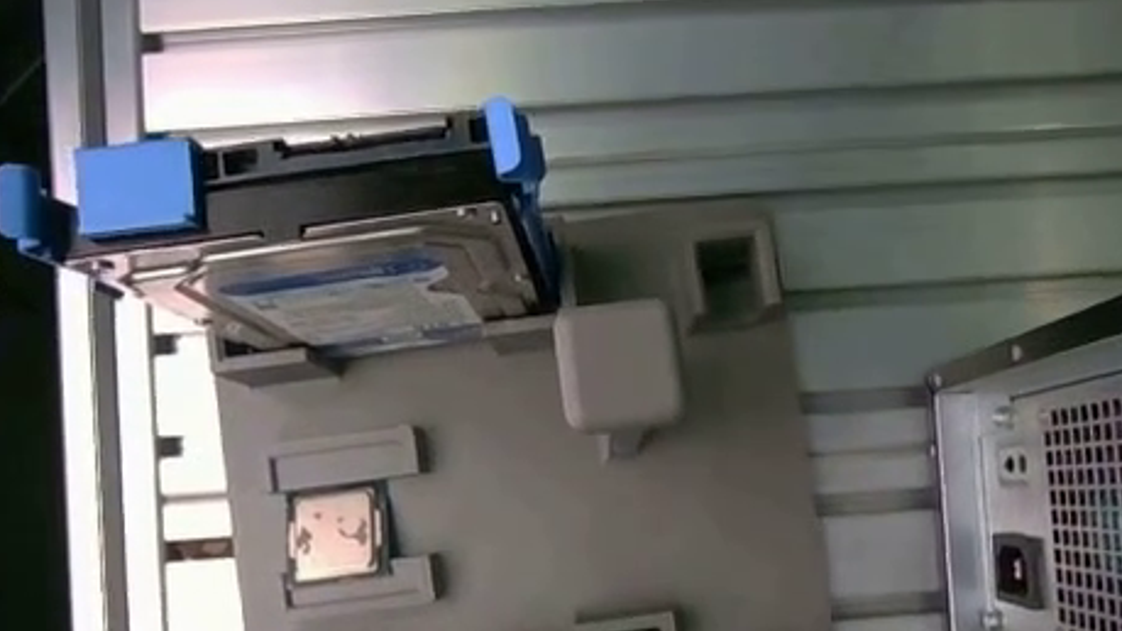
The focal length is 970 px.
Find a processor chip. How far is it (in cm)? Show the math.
Pixel: (331, 536)
Opposite edges: (289, 541), (382, 529)
Span in the image = sqrt((382 - 289)^2 + (541 - 529)^2) = 94 px
Actual span ≈ 3.4 cm
Distance from the camera = focal length * actual span / span in the image = 970 * 3.4 / 94 = 35.1 cm
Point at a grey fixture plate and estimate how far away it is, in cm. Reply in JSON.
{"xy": [509, 512], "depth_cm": 36.3}
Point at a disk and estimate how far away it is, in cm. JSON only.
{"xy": [326, 270], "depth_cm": 24.5}
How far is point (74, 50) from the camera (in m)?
0.371
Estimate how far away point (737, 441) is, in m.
0.367
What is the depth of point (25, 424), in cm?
116.3
